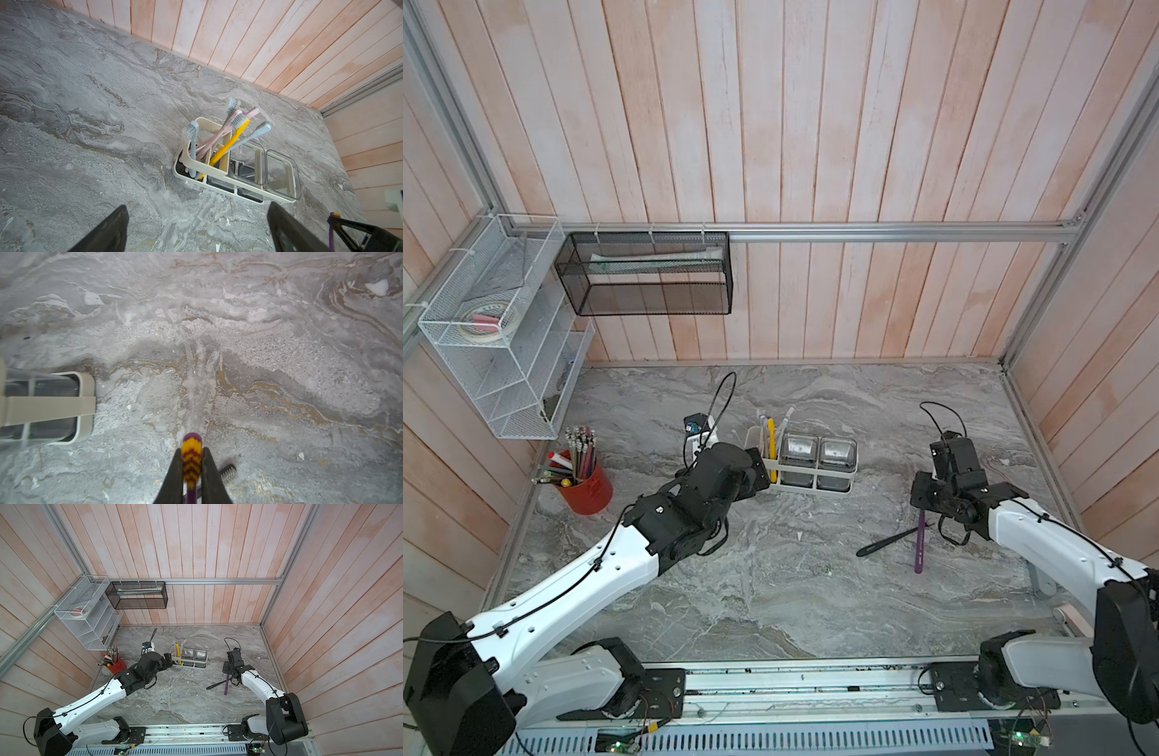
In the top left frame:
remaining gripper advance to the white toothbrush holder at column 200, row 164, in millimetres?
102 millimetres

